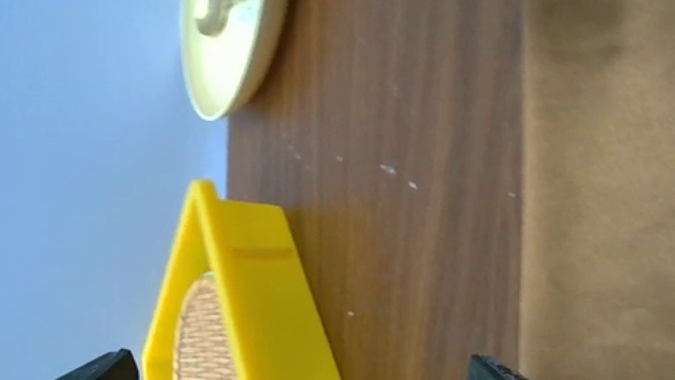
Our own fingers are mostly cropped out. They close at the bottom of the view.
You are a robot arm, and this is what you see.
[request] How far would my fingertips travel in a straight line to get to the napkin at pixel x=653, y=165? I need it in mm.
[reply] 116 mm
